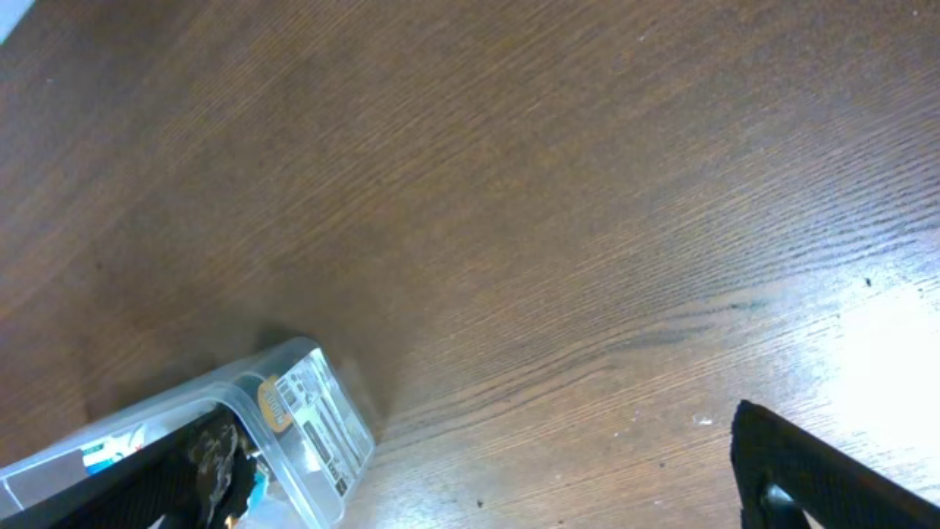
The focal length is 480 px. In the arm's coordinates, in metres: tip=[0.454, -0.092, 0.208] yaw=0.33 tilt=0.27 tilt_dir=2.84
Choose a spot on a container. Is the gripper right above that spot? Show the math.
Container: pixel (279, 387)
Where the gripper would land: (544, 230)
Offset right in the picture ≈ -0.150 m
Offset up in the picture ≈ -0.093 m
Picture right, in the arm's axes = (cos(yaw), sin(yaw)) = (cos(0.33), sin(0.33)) = (0.946, 0.324)
Picture up, in the arm's axes = (-sin(yaw), cos(yaw)) = (-0.324, 0.946)
Move = offset right × picture right + offset up × picture up = -0.150 × (0.946, 0.324) + (-0.093) × (-0.324, 0.946) = (-0.112, -0.137) m
Target = tip + move = (0.454, -0.092) + (-0.112, -0.137) = (0.342, -0.229) m
Length of the move = √((-0.112)² + (-0.137)²) = 0.177 m
Lined up (within 0.02 m)? 0.177 ≥ 0.02, so no
